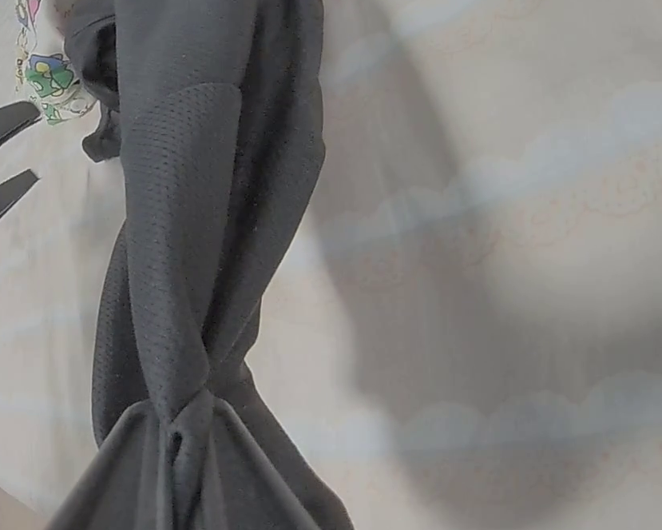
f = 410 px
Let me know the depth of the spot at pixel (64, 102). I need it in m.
0.291m
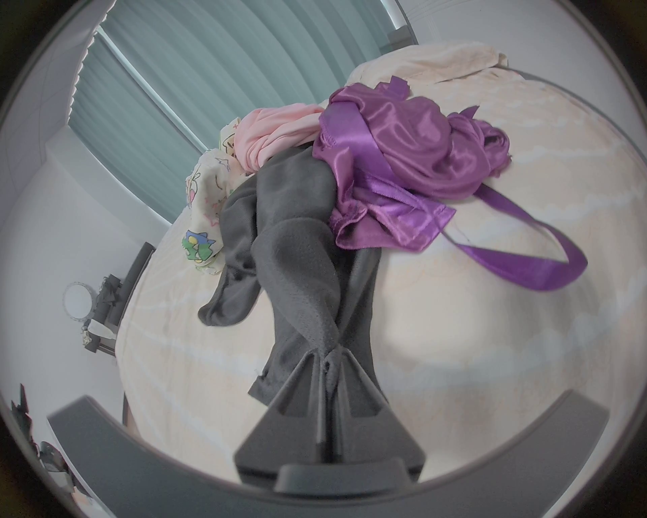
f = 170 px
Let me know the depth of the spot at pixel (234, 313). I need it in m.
0.156m
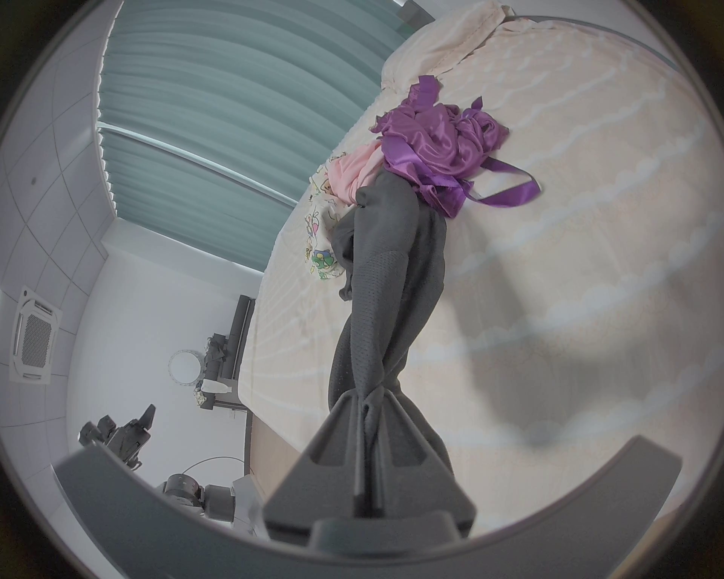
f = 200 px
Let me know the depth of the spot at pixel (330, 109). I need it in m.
1.074m
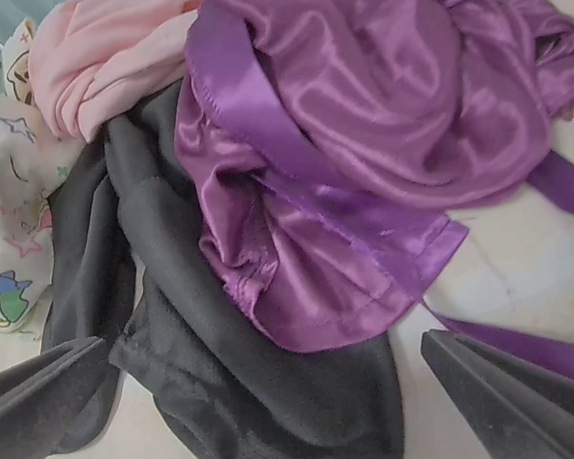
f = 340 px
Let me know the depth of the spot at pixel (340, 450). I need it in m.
0.100m
